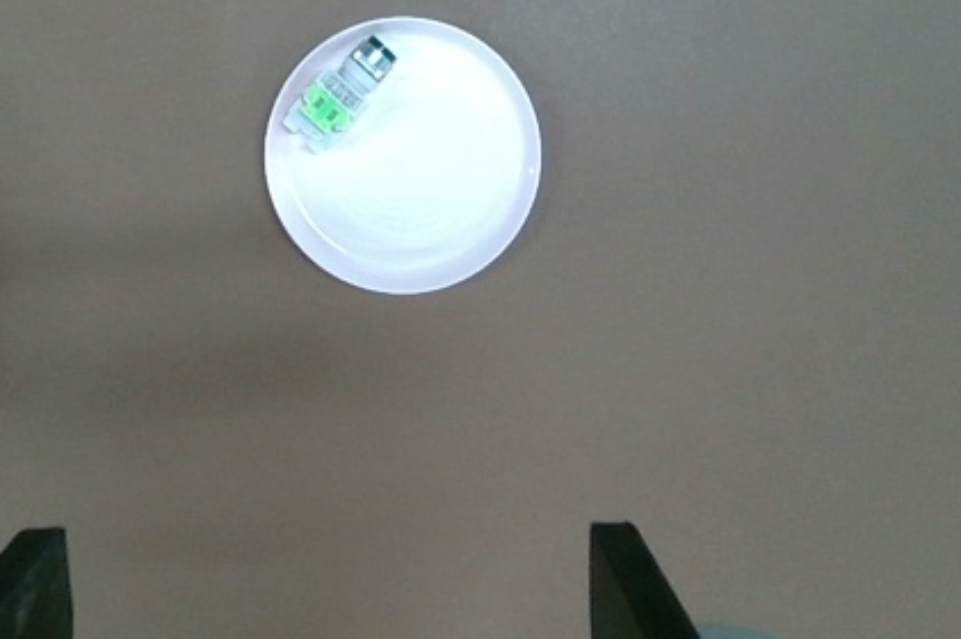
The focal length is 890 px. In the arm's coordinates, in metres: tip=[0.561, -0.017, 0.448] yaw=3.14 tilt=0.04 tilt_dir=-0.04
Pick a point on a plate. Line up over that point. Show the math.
Plate: pixel (421, 192)
Going straight down, the gripper lands at: (392, 232)
Error right in the image ≈ 0.019 m
Error up in the image ≈ 0.027 m
Image right, in the arm's axes = (cos(yaw), sin(yaw)) = (cos(3.14), sin(3.14)) = (-1.000, 0.002)
Image up, in the arm's axes = (-sin(yaw), cos(yaw)) = (-0.002, -1.000)
Move = error right × image right + error up × image up = 0.019 × (-1.000, 0.002) + 0.027 × (-0.002, -1.000) = (-0.019, -0.027) m
Target = tip + move = (0.561, -0.017) + (-0.019, -0.027) = (0.542, -0.044) m
Length of the move = √((-0.019)² + (-0.027)²) = 0.033 m
Lined up already (within 0.02 m)? 0.033 ≥ 0.02, so no
